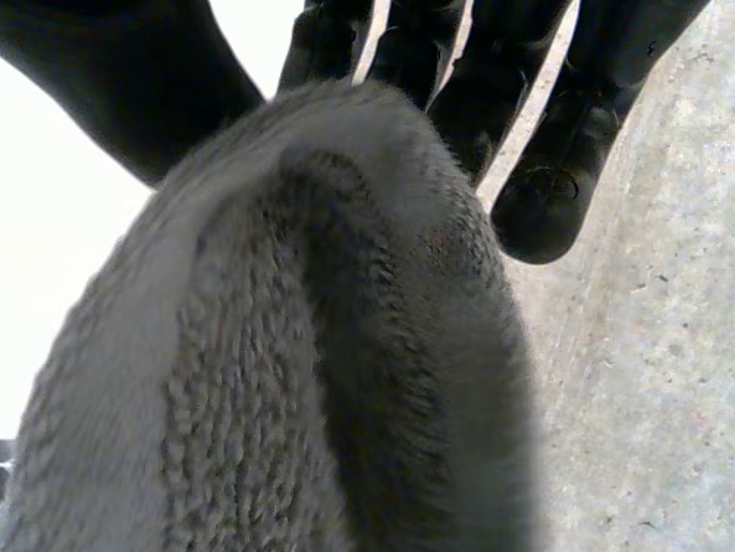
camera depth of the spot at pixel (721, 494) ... 0.590 m
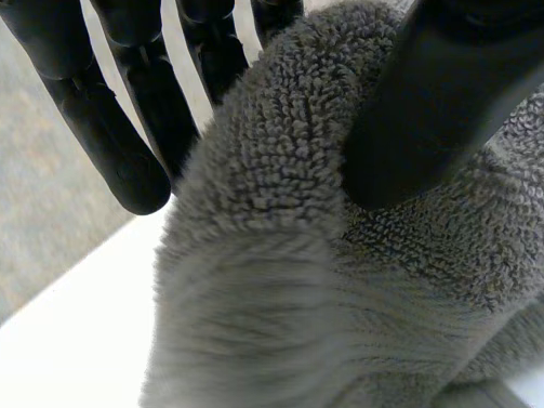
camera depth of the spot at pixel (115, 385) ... 0.339 m
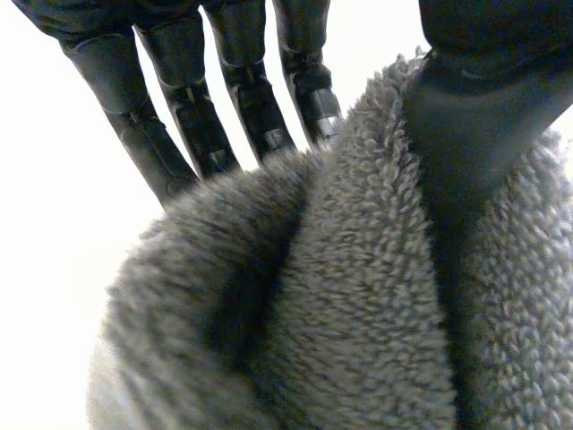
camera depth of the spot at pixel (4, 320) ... 0.535 m
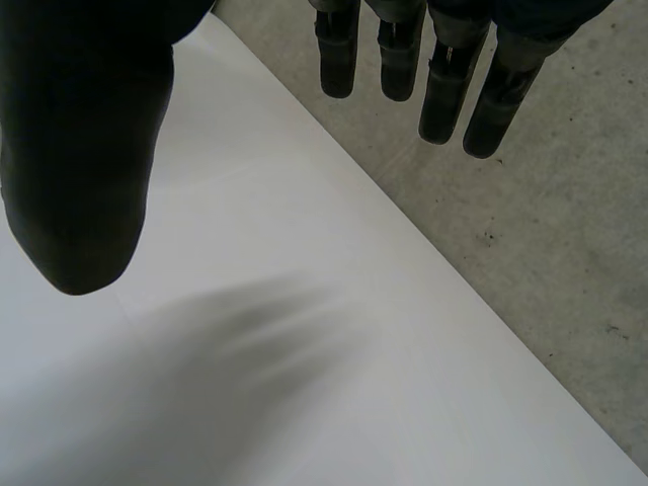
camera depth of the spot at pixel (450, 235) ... 0.662 m
